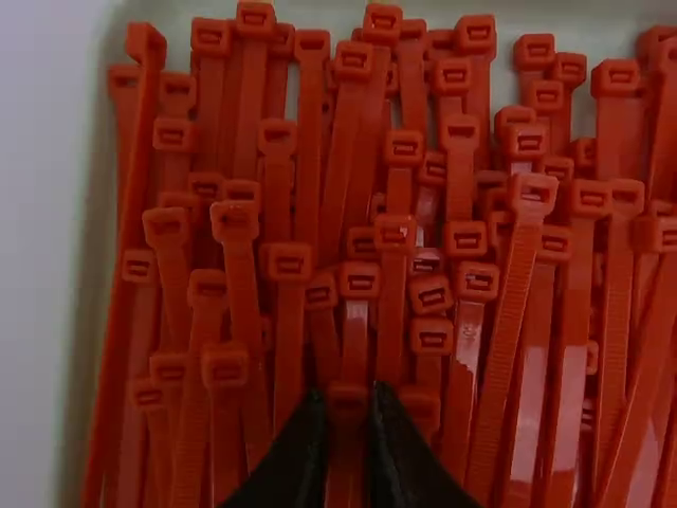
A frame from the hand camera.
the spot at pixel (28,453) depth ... 10 centimeters.
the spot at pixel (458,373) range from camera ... 9 centimeters.
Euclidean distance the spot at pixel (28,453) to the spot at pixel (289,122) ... 10 centimeters.
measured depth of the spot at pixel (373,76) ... 10 centimeters.
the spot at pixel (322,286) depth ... 9 centimeters.
